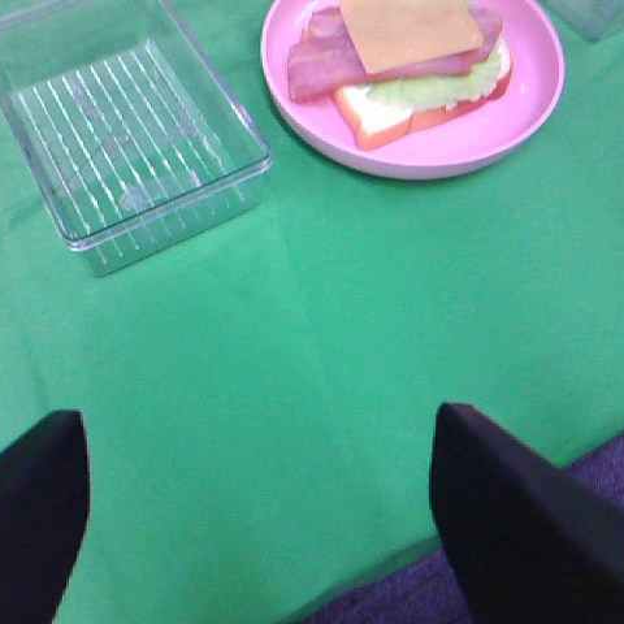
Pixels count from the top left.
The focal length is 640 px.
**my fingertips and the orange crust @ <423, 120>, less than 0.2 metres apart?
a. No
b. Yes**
a

